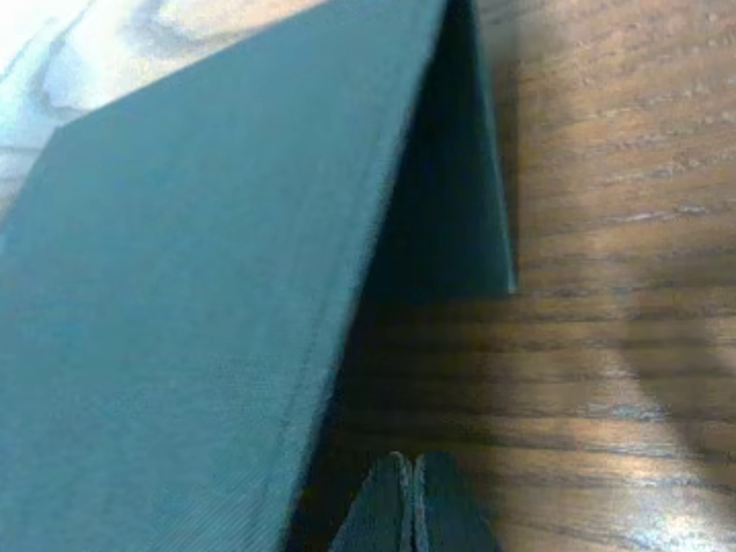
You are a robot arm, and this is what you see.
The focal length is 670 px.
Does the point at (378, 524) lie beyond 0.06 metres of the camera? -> Yes
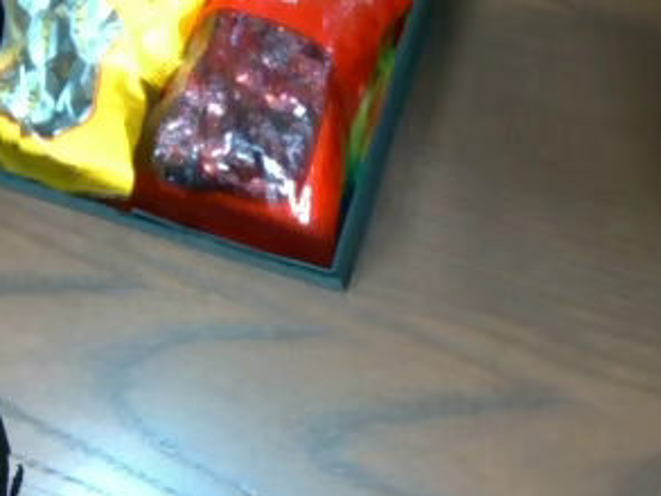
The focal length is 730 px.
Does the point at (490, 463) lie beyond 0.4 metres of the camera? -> No
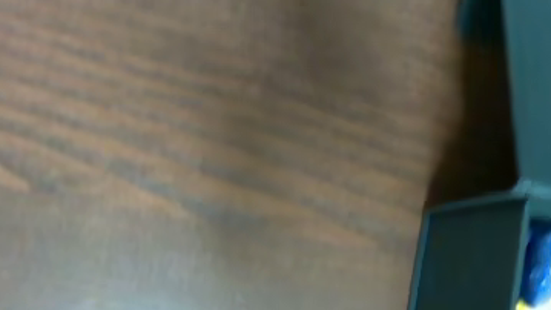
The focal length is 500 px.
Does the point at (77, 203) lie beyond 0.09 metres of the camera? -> Yes
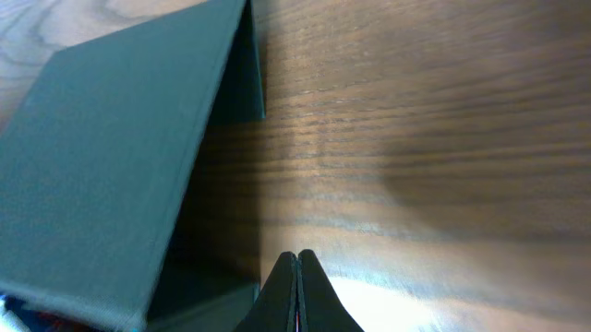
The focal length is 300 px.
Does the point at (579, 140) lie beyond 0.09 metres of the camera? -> Yes
